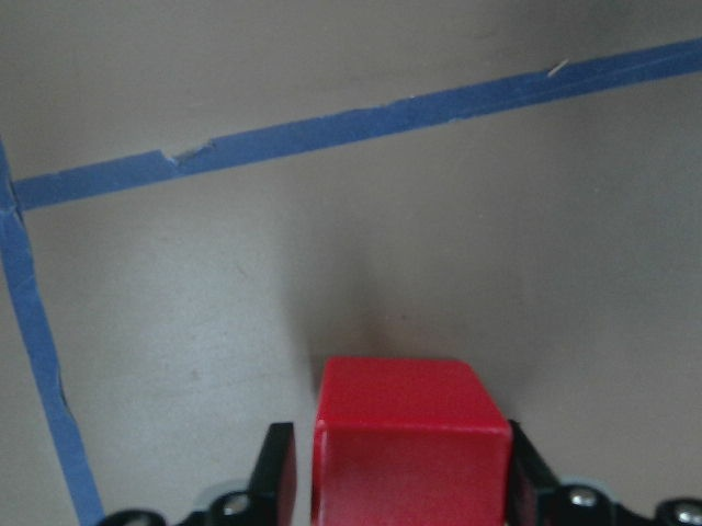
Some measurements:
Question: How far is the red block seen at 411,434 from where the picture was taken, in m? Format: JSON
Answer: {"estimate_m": 0.123}

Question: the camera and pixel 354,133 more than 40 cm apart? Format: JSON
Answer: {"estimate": false}

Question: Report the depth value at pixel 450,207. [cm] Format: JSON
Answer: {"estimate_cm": 16.5}

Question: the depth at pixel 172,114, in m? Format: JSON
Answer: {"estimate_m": 0.161}

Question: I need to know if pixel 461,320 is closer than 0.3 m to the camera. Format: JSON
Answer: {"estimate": true}

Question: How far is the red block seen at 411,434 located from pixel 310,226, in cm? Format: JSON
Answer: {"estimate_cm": 7.4}

